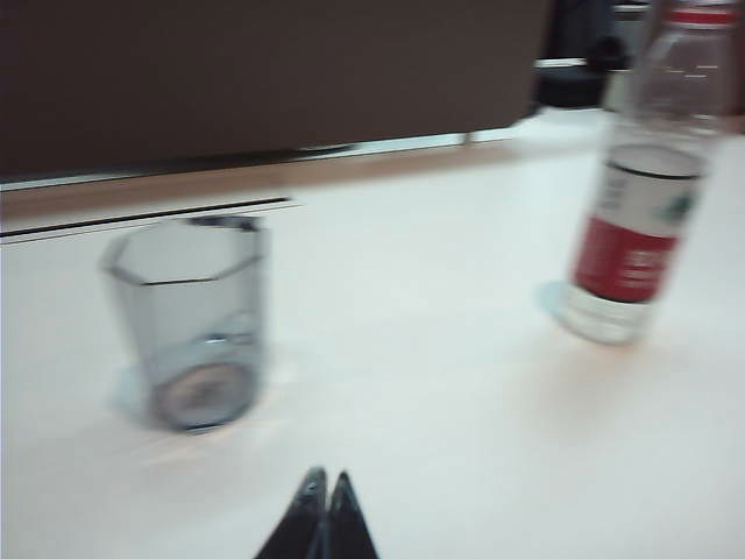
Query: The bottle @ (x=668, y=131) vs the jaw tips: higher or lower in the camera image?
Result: Higher.
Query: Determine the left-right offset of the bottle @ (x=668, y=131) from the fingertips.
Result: Right: 17.4 cm.
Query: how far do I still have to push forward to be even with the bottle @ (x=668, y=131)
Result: 25.2 cm.
